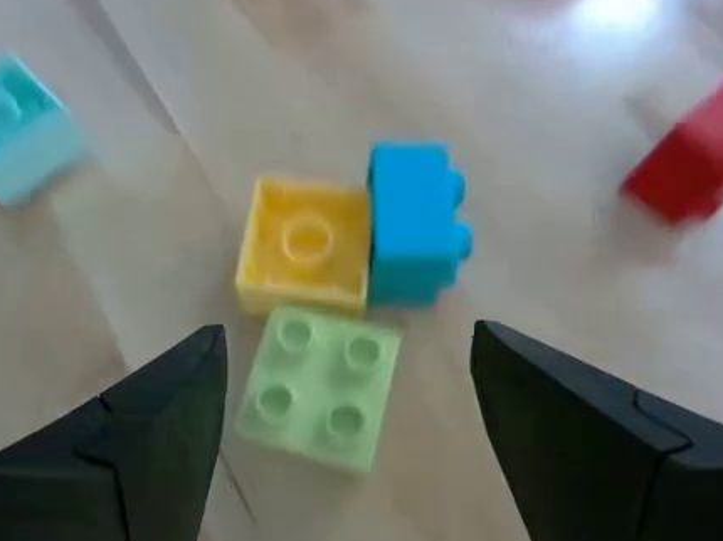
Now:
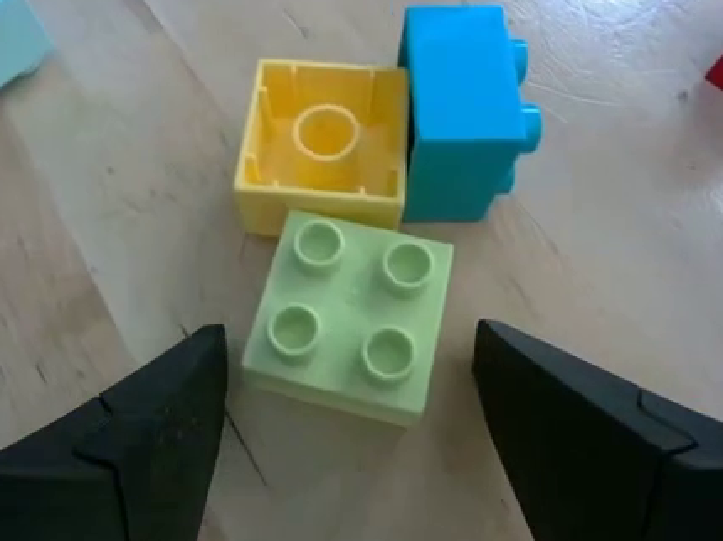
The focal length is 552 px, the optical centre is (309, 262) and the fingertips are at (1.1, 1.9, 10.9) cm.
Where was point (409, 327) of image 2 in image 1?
[362, 401]
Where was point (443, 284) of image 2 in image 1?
[390, 368]
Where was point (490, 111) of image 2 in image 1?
[432, 232]
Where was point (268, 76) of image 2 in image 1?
[264, 194]
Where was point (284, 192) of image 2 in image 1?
[273, 289]
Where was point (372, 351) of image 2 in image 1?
[333, 421]
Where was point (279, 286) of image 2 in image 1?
[265, 366]
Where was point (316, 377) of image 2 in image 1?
[291, 440]
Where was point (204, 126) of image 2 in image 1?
[210, 221]
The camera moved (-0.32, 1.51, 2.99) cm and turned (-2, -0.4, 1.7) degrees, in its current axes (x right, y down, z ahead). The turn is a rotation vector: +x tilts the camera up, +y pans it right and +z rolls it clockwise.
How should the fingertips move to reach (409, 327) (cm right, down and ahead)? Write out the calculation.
Same point in image 1: (362, 401)
Lens distortion: small
Without the rotation = (362, 401) rotated by (2, 0.4, -1.7) degrees = (369, 379)
Disparity in y = 379 - 327 = 52 px
Pixels from centre = 379 - 262 = 117 px
Depth = (focal length · move down - pixels from centre · move ahead) / disparity = (552 · 1.51 - 117 · 2.99) / 52 = (833.52 - 349.83) / 52 = 483.69 / 52 = 9.3 cm
Right of the camera = (x - centre x) · depth / focal length = (409 - 309) · 9.3 / 552 = 1.7 cm
Down from the camera = (y - centre y) · depth / focal length = (327 - 262) · 9.3 / 552 = 1.1 cm
From the fingertips = (right, down, depth) - fingertips = (1.7, 1.1, 9.3) - (1.1, 1.9, 10.9) = (0.6, -0.8, -1.6) cm
Would the fingertips close on that exact spot? maybe
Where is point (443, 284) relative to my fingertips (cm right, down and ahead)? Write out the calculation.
Same point in image 1: (390, 368)
Lens distortion: small
Without the rotation = (390, 368) rotated by (2, 0.4, -1.7) degrees = (396, 346)
Disparity in y = 346 - 284 = 62 px
Pixels from centre = 346 - 262 = 84 px
Depth = (focal length · move down - pixels from centre · move ahead) / disparity = (552 · 1.51 - 84 · 2.99) / 62 = (833.52 - 251.16) / 62 = 582.36 / 62 = 9.4 cm
Right of the camera = (x - centre x) · depth / focal length = (443 - 309) · 9.4 / 552 = 2.3 cm
Down from the camera = (y - centre y) · depth / focal length = (284 - 262) · 9.4 / 552 = 0.4 cm
From the fingertips = (right, down, depth) - fingertips = (2.3, 0.4, 9.4) - (1.1, 1.9, 10.9) = (1.2, -1.5, -1.5) cm
Would the fingertips close on that exact spot? no
